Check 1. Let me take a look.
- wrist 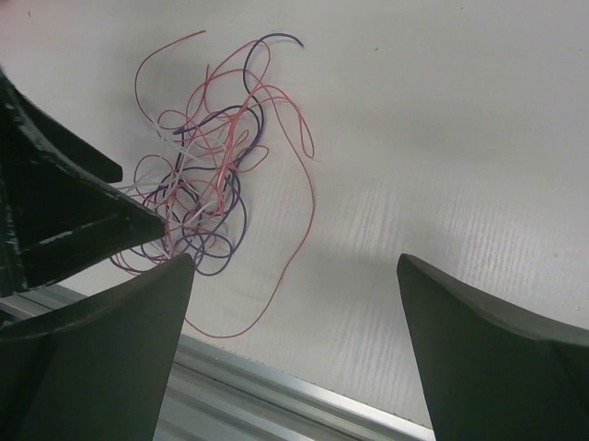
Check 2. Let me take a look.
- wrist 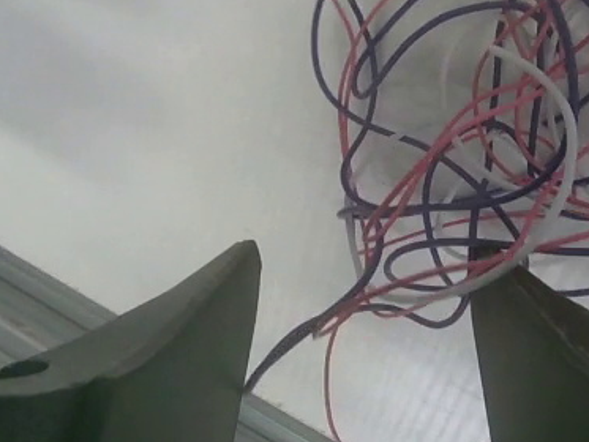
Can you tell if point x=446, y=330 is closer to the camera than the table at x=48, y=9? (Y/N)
Y
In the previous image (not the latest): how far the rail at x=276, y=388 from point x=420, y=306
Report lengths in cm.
20.3 centimetres
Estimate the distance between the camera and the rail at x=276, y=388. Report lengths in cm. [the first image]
28.6 centimetres
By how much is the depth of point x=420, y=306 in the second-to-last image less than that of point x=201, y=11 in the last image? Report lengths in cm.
8.3 centimetres
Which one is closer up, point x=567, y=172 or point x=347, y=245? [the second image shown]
point x=567, y=172
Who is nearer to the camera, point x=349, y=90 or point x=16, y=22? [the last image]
point x=349, y=90
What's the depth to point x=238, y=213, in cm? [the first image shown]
30.2 centimetres
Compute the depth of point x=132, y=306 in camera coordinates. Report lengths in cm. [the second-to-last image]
9.5 centimetres
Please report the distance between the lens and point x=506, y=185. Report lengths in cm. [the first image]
23.9 centimetres
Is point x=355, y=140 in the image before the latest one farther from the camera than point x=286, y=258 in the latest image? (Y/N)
Y
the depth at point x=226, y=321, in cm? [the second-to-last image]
30.1 centimetres
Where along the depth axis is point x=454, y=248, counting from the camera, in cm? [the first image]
24.8 centimetres
